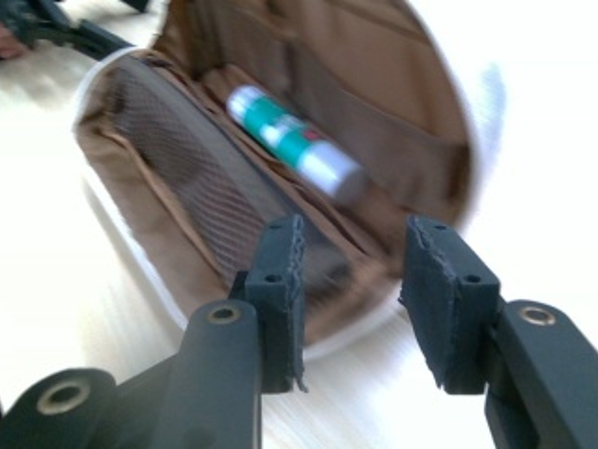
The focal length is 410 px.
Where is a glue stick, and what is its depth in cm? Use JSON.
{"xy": [290, 139], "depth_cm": 21.8}
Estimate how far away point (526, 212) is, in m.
0.210
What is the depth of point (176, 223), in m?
0.215
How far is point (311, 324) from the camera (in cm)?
16.3
